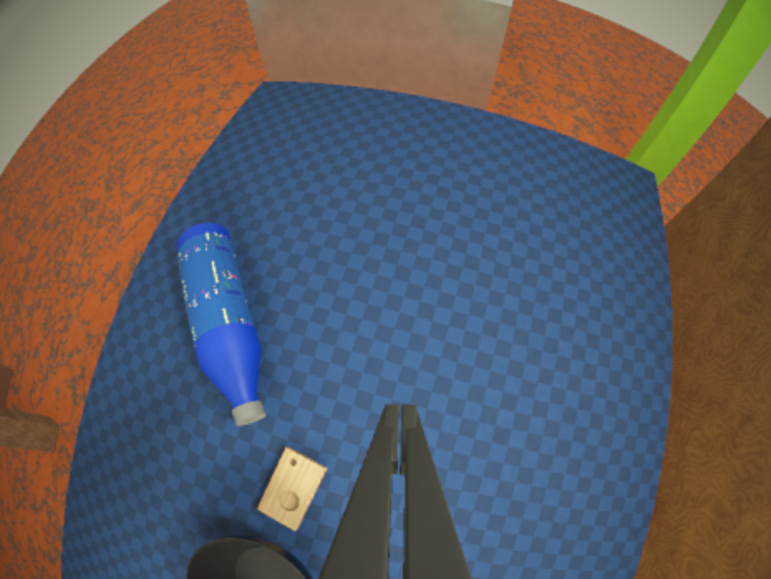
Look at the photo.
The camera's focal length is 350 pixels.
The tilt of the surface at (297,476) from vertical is 90 degrees.
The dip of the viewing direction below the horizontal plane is 67 degrees.
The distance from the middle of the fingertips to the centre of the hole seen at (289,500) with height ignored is 0.130 m.
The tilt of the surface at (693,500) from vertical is 0 degrees.
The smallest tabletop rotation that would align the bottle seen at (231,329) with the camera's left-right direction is 66 degrees.
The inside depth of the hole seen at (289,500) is 0.007 m.
